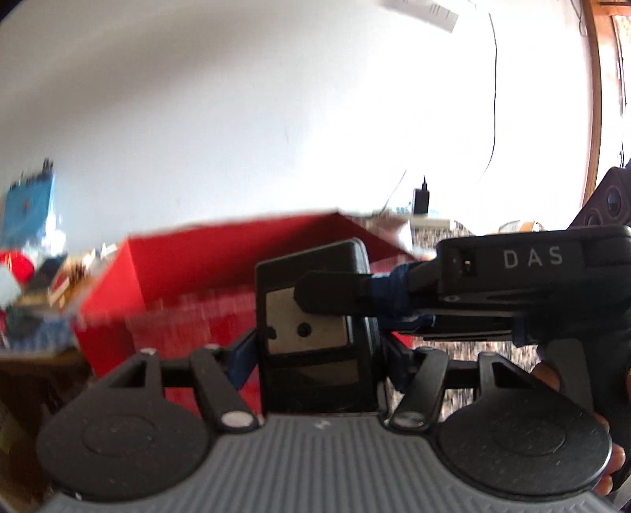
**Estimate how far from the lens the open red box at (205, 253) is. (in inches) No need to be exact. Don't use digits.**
fourteen inches

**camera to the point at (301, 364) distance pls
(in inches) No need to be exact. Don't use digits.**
four inches

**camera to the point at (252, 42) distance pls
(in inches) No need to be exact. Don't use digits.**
twenty-two inches

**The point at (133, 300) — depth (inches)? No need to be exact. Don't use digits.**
twelve inches

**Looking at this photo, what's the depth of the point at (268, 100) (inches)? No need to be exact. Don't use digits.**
twenty-five inches

